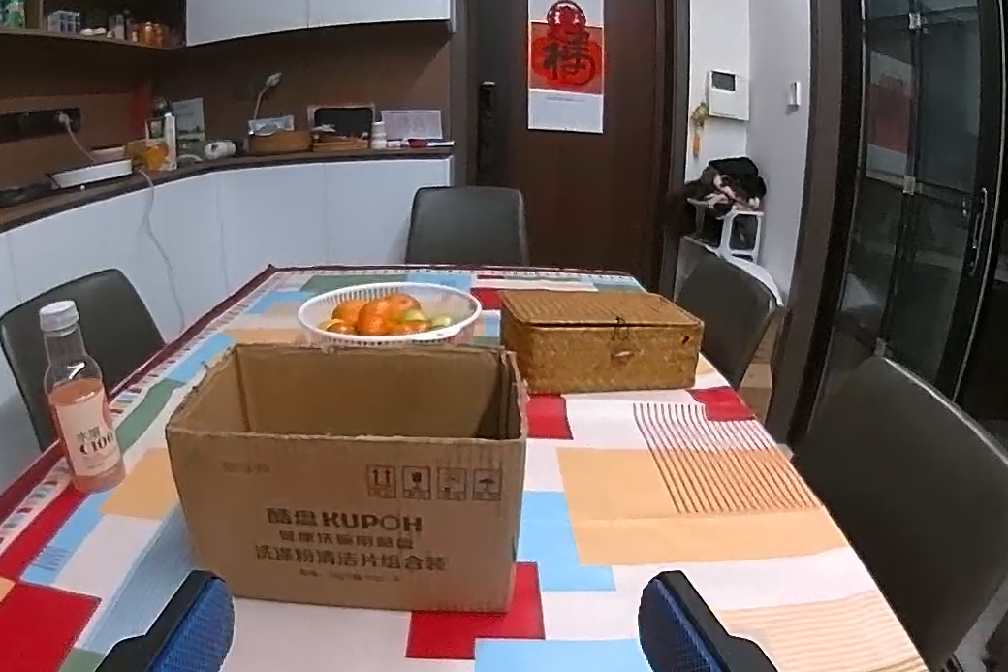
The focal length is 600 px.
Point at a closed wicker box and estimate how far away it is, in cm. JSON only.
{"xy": [603, 338], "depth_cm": 72.3}
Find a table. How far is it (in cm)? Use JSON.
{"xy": [671, 508], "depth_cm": 52.6}
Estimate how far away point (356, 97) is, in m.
2.170
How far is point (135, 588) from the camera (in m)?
0.429
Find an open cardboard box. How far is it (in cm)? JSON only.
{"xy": [346, 479], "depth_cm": 36.1}
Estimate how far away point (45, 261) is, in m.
1.163
